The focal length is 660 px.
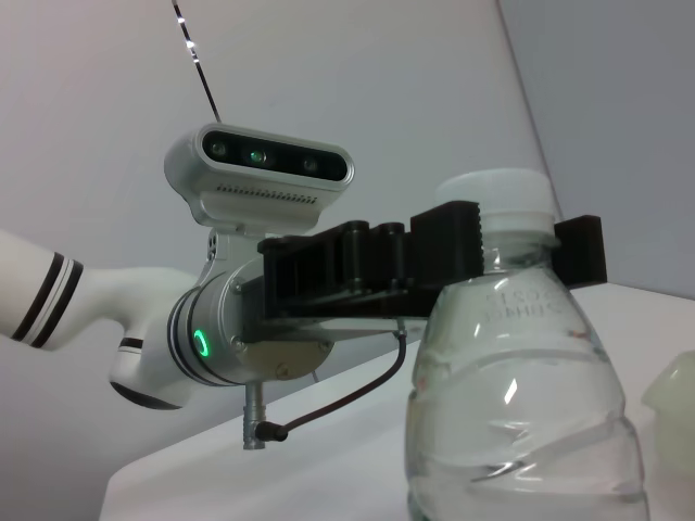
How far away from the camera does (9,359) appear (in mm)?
697

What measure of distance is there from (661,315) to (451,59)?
1.219ft

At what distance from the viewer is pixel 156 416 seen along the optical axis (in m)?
0.75

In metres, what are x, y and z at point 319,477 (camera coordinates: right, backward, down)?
(-0.029, -0.545, 0.178)

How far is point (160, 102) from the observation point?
0.74 m

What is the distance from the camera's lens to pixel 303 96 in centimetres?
76.6

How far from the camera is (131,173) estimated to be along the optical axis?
728mm

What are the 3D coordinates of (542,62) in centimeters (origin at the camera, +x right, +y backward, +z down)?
(20.9, -73.8, -22.3)

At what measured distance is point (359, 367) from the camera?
76.5 centimetres

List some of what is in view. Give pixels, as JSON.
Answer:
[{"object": "bottle", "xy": [521, 370]}]

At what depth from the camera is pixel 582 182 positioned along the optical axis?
752 mm

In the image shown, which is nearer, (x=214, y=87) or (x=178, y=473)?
(x=178, y=473)

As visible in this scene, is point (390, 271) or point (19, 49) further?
point (19, 49)

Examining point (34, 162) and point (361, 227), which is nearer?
point (361, 227)

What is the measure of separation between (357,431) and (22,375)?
371 millimetres

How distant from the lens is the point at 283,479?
564mm

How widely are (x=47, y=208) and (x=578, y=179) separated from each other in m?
0.58

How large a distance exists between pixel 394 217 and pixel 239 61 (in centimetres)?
25.5
